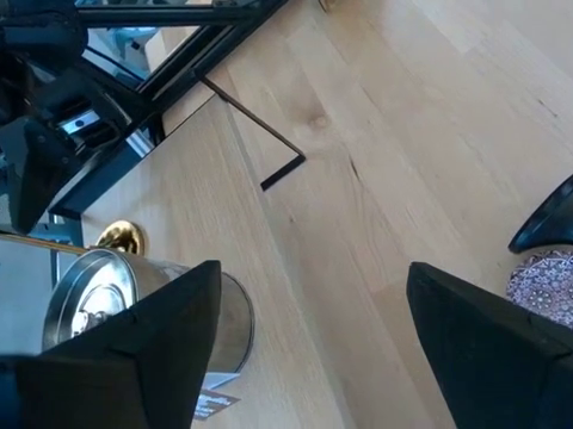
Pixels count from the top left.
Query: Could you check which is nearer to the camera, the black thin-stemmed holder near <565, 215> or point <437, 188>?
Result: the black thin-stemmed holder near <565, 215>
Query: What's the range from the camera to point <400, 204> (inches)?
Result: 14.5 in
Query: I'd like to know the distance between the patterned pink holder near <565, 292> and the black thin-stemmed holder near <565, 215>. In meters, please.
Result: 0.051 m
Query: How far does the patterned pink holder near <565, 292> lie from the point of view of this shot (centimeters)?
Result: 25.2 cm
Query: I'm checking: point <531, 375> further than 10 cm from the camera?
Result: no
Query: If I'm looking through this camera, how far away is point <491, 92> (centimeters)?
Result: 35.0 cm
